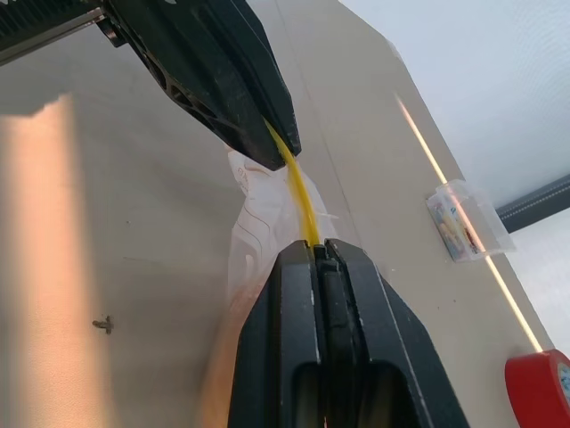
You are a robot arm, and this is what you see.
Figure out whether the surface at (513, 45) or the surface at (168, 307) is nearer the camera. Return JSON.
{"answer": "surface at (168, 307)"}
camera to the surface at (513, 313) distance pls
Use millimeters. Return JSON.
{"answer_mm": 456}
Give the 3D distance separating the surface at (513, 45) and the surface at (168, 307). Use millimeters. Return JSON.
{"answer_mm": 850}
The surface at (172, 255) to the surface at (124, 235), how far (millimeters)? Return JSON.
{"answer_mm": 25}
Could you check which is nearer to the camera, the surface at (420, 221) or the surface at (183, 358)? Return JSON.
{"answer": "surface at (183, 358)"}
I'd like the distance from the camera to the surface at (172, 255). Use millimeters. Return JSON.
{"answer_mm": 178}
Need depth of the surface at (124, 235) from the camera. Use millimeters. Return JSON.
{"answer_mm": 167}
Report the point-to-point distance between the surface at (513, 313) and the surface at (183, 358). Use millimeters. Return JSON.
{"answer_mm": 466}
